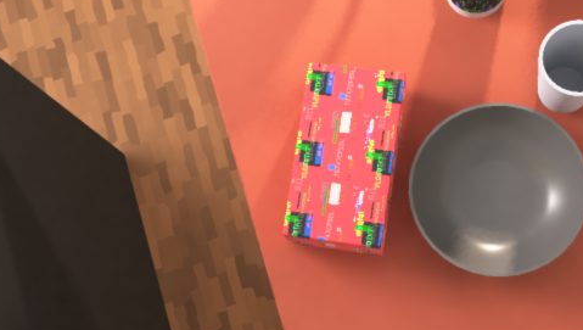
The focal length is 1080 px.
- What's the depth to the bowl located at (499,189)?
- It's about 1.036 meters away.
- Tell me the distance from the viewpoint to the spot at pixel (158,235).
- Depth: 2.020 meters.
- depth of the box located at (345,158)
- It's roughly 0.999 meters from the lens.
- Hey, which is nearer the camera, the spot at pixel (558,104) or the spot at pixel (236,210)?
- The spot at pixel (558,104) is the nearer one.
